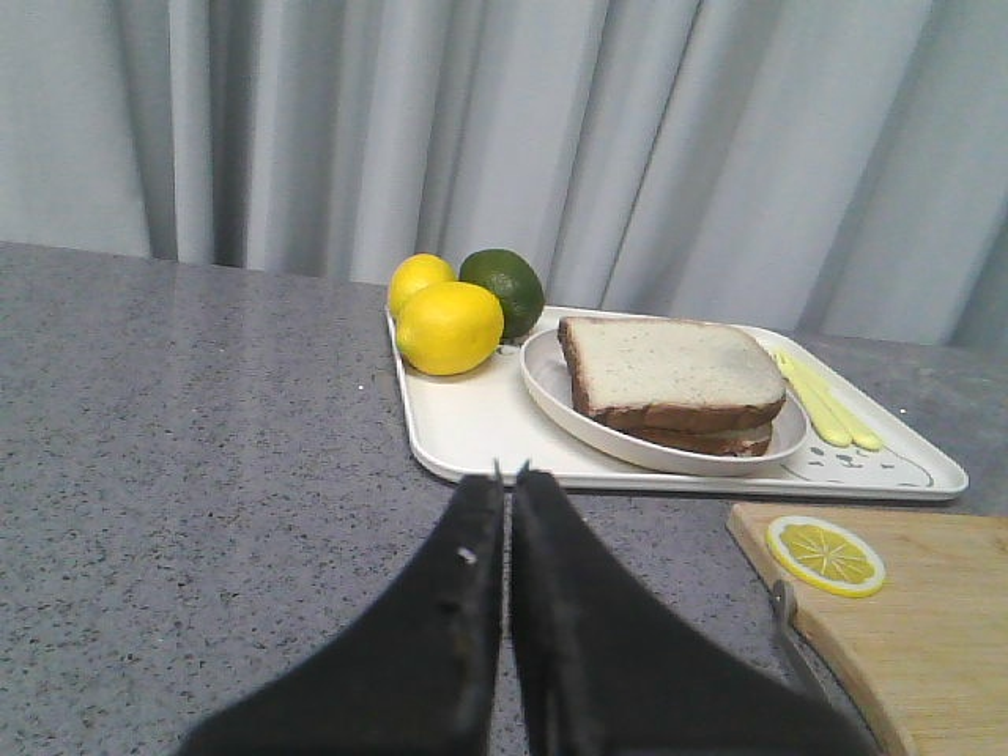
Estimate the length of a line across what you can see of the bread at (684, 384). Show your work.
True size ~ 13.3 cm
Edges: (569, 370), (783, 397)
Size in pixels = sqrt((783 - 569)**2 + (397 - 370)**2) = 216 px
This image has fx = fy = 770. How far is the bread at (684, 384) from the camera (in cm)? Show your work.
Distance = focal length * true size / size in pixels = 770 * 13.3 / 216 = 47.4 cm
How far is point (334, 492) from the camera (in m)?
0.40
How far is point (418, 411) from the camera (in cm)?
48.3
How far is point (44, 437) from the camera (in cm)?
39.7
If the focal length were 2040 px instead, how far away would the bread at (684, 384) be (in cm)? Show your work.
Distance = focal length * true size / size in pixels = 2040 * 13.3 / 216 = 125.6 cm
